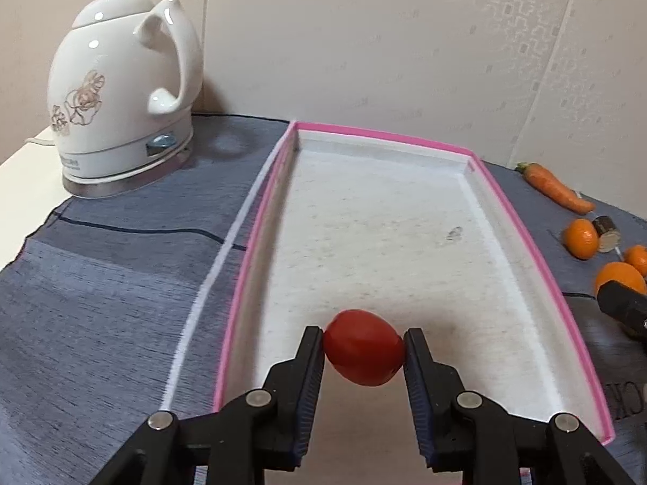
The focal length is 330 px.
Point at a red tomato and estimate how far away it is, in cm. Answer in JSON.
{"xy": [366, 351], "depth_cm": 10.6}
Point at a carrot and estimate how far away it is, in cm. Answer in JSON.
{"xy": [535, 175], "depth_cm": 35.7}
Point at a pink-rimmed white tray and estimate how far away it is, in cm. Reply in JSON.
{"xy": [402, 228], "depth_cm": 25.3}
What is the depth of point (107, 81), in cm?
16.6
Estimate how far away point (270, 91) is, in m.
0.339
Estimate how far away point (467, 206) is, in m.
0.297
